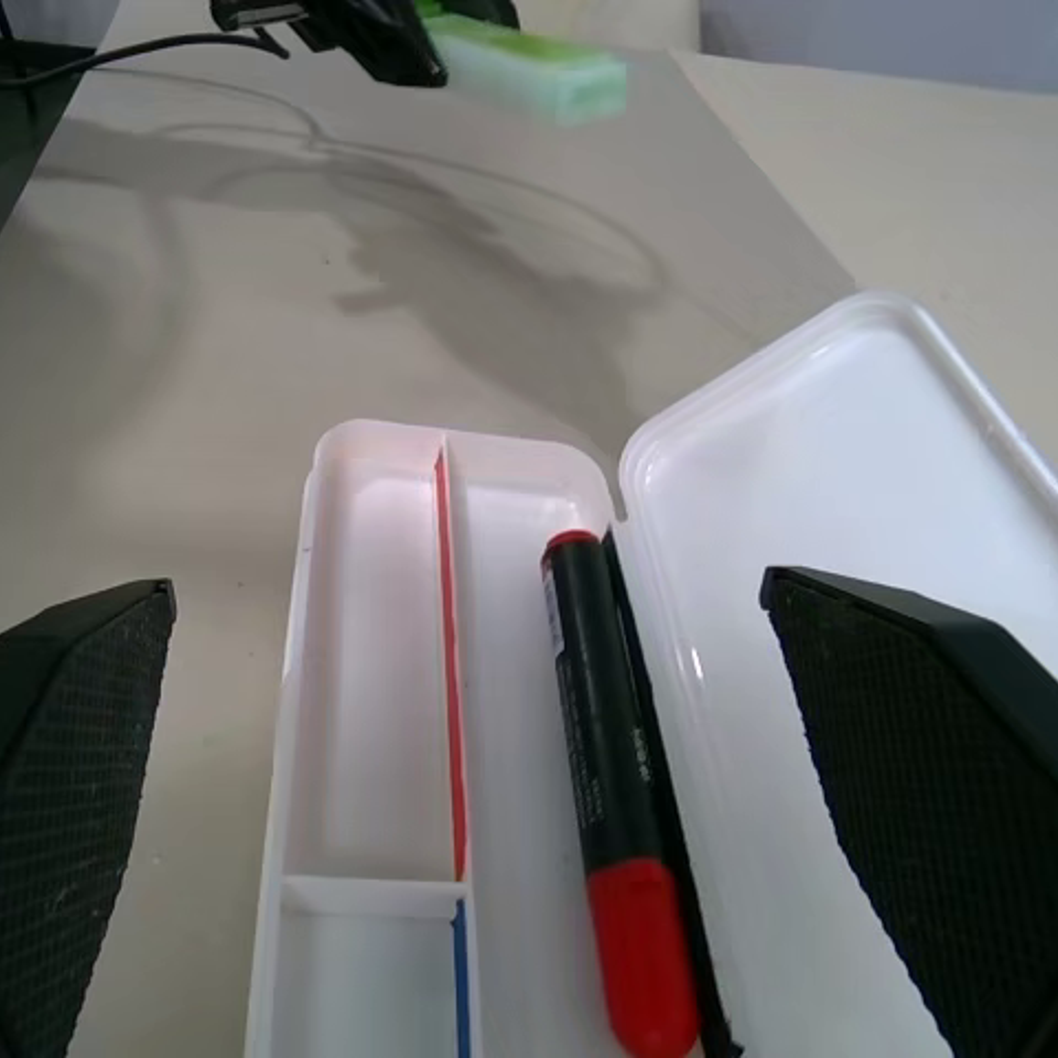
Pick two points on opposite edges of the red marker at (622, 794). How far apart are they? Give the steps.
Actual size ≈ 1.6 cm
Edge pixels: (576, 803), (648, 790)
Apparent size = √((648 - 576)² + (803 - 790)²) = 73 px
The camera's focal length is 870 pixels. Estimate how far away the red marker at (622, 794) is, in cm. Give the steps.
Distance from the camera = focal length × actual size / apparent size = 870 × 1.6 / 73 = 19.1 cm
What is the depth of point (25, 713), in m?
0.066
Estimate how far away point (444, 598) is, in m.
0.242
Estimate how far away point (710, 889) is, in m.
0.191
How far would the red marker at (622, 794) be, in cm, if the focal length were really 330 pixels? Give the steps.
Distance from the camera = focal length × actual size / apparent size = 330 × 1.6 / 73 = 7.2 cm
